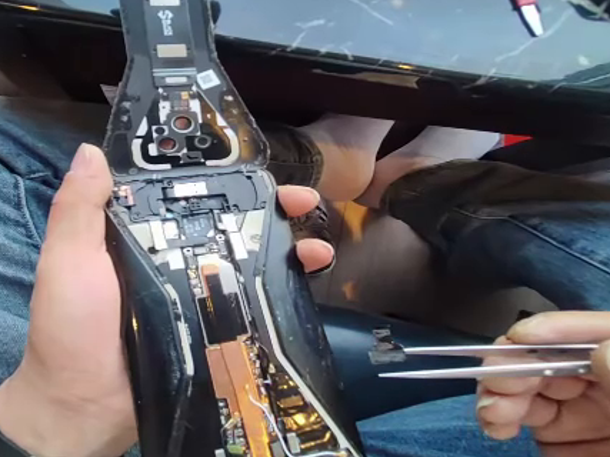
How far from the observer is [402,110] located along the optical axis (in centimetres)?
47.3

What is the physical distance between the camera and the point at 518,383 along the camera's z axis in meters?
0.18

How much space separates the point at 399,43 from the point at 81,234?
7.78 inches

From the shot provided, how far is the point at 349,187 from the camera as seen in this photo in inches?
19.87

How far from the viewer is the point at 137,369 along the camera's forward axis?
0.16 metres

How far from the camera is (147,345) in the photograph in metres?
0.16

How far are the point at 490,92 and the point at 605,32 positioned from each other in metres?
0.07

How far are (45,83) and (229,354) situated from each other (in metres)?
0.27

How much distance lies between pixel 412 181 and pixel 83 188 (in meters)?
0.37

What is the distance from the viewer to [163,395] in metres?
0.16

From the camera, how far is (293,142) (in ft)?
1.44

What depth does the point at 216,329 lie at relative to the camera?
0.17 metres

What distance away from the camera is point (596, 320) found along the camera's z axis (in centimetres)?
17.9

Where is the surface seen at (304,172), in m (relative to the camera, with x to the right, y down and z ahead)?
(-0.003, -0.075, 0.454)

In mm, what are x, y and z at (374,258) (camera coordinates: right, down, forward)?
(119, 72, 877)

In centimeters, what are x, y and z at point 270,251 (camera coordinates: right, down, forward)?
(-1.5, 1.2, 18.5)
